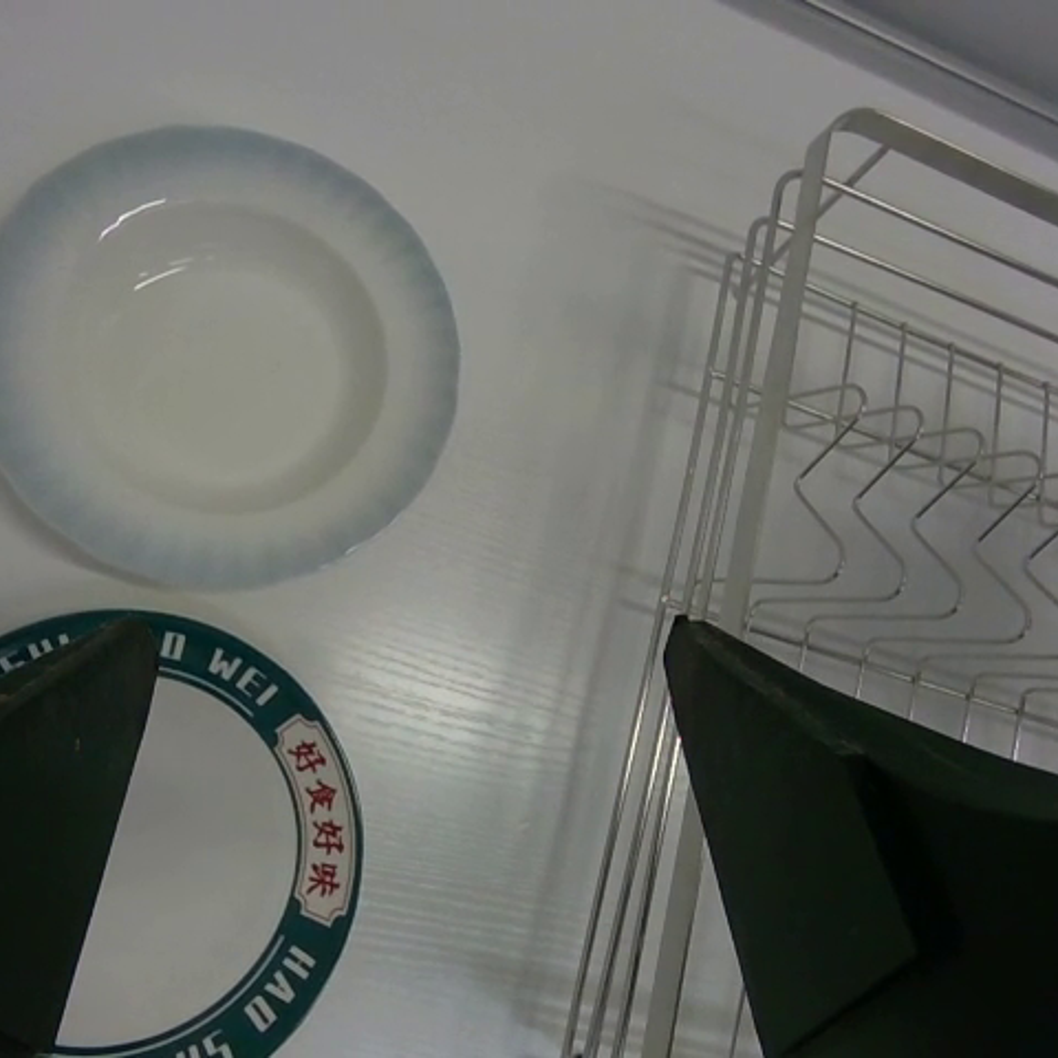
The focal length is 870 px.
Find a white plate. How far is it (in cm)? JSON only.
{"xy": [208, 358], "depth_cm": 34.6}
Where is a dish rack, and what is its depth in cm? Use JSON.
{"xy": [909, 508], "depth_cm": 42.9}
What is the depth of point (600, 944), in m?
0.351
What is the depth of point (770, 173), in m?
0.443
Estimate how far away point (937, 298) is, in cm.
46.0
